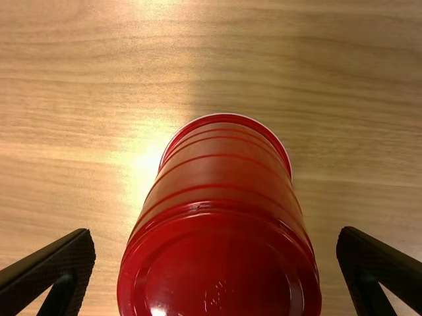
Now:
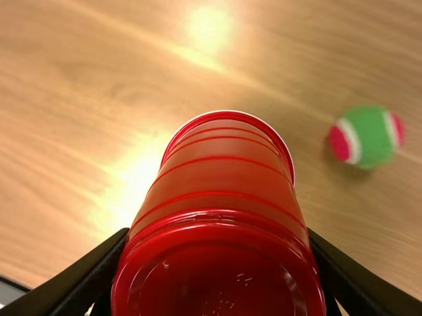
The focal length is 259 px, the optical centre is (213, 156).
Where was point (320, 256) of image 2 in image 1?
on the gripper
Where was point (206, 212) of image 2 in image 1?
moved
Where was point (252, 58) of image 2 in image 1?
[30, 117]
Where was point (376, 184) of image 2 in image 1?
hidden
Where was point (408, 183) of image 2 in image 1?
[343, 217]
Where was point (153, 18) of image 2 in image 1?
out of view
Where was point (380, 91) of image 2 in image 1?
[249, 92]
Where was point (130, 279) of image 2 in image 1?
on the gripper
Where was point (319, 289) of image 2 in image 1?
on the gripper
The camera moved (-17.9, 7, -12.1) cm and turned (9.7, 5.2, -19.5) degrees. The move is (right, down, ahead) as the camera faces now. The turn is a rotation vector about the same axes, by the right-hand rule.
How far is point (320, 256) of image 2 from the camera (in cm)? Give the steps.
Same point in image 1: it moves with the camera, so can't triangulate
Depth by eye ~ 6.8 cm
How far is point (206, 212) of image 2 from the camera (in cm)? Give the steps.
Same point in image 1: it moved, so can't triangulate
Depth by eye ~ 6.3 cm
